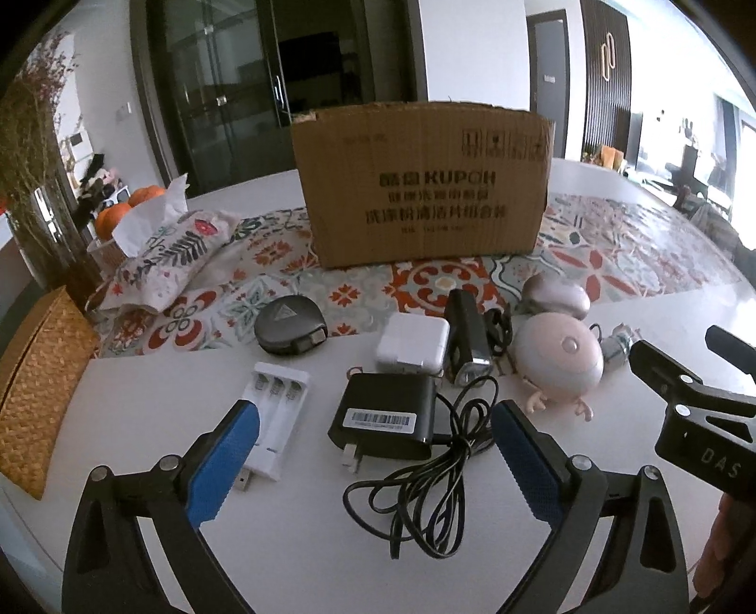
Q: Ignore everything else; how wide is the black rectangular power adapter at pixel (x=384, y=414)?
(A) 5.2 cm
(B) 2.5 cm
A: A
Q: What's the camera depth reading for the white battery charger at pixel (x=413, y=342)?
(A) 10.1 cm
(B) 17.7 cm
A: B
